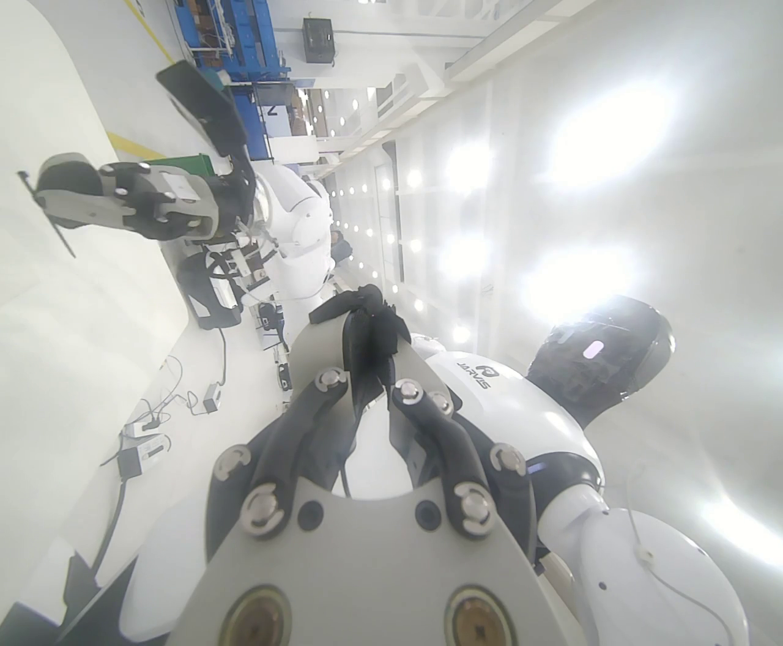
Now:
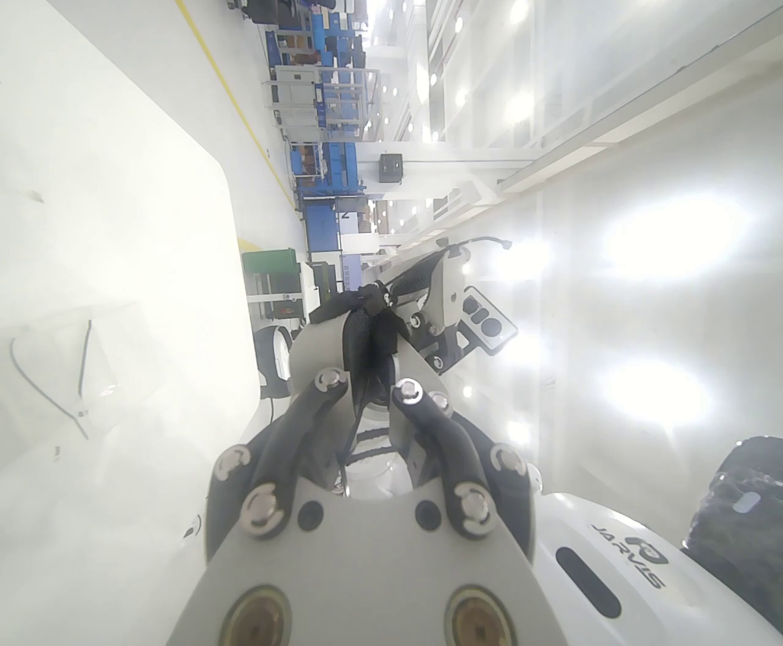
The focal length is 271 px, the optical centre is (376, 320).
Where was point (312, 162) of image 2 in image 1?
[212, 27]
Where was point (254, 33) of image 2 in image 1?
out of view
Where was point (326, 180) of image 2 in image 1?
[236, 56]
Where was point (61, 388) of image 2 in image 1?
out of view
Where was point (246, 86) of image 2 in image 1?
out of view
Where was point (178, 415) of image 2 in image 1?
[80, 326]
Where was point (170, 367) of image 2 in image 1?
[51, 277]
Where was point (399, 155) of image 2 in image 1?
[327, 21]
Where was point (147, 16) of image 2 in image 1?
out of view
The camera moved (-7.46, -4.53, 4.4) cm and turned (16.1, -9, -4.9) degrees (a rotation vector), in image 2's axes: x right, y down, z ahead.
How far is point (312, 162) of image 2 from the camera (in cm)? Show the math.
Same point in image 1: (212, 27)
Lens distortion: small
Without the rotation = (212, 27) rotated by (-16.1, 9, 4.9) degrees = (307, 160)
Parallax in x = 307 - 312 = -5 px, too small to triangulate
Estimated depth ≈ 555.1 cm
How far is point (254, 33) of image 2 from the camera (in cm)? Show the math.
Same point in image 1: out of view, so can't triangulate
Estimated depth ≈ 382.0 cm
